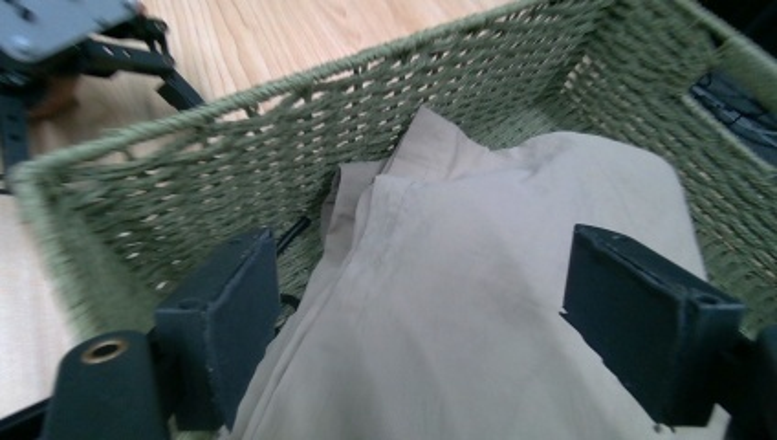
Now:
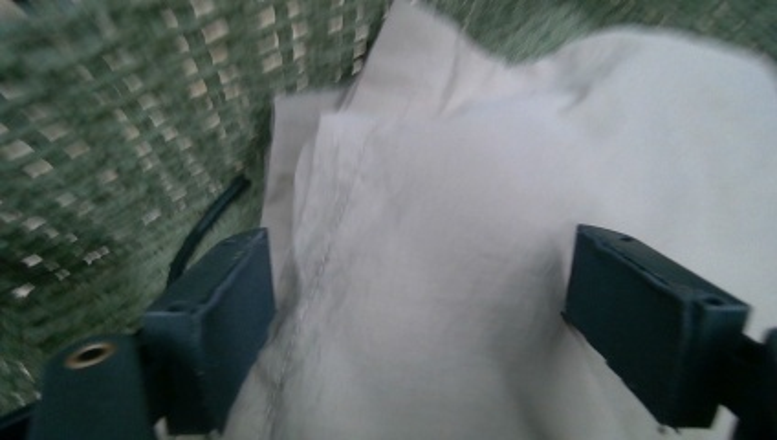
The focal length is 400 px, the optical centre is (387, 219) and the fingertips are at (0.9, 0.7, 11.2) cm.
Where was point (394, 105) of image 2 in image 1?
[417, 172]
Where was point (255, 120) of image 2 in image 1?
[323, 178]
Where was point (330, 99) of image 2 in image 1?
[375, 166]
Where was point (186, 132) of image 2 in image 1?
[284, 183]
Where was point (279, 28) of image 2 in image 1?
[351, 123]
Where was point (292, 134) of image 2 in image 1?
[351, 187]
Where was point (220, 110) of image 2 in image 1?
[306, 170]
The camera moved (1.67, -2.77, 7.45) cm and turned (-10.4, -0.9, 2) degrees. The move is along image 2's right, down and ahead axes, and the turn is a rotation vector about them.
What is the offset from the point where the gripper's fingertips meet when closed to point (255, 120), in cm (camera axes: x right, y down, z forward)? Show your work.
In image 1: (323, 178)
Lens distortion: small
With the camera's turn undone = (323, 178) rotated by (10.4, 0.9, -2) degrees = (325, 105)
Parallax in x = 325 - 255 = 70 px
Pixels from centre = 325 - 387 = -62 px
Depth = (focal length × move right - pixels from centre × move ahead) / parallax = (400 × 1.67 - (-62) × 7.45) / 70 = (668 - (-461.9)) / 70 = 1129.9 / 70 = 16.1 cm
Right of the camera = (x - centre x) × depth / focal length = (255 - 387) × 16.1 / 400 = -5.3 cm
Down from the camera = (y - centre y) × depth / focal length = (120 - 219) × 16.1 / 400 = -4.0 cm
From the fingertips = (right, down, depth) - fingertips = (-5.3, -4.0, 16.1) - (0.9, 0.7, 11.2) = (-6.2, -4.7, 4.9) cm
Between the fingers? no
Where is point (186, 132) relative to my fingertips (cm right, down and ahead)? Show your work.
In image 1: (284, 183)
Lens distortion: small
With the camera's turn undone = (284, 183) rotated by (10.4, 0.9, -2) degrees = (285, 112)
Parallax in x = 285 - 186 = 99 px
Pixels from centre = 285 - 387 = -102 px
Depth = (focal length × move right - pixels from centre × move ahead) / parallax = (400 × 1.67 - (-102) × 7.45) / 99 = (668 - (-759.9)) / 99 = 1427.9 / 99 = 14.4 cm
Right of the camera = (x - centre x) × depth / focal length = (186 - 387) × 14.4 / 400 = -7.2 cm
Down from the camera = (y - centre y) × depth / focal length = (132 - 219) × 14.4 / 400 = -3.1 cm
From the fingertips = (right, down, depth) - fingertips = (-7.2, -3.1, 14.4) - (0.9, 0.7, 11.2) = (-8.1, -3.8, 3.2) cm
Between the fingers? no
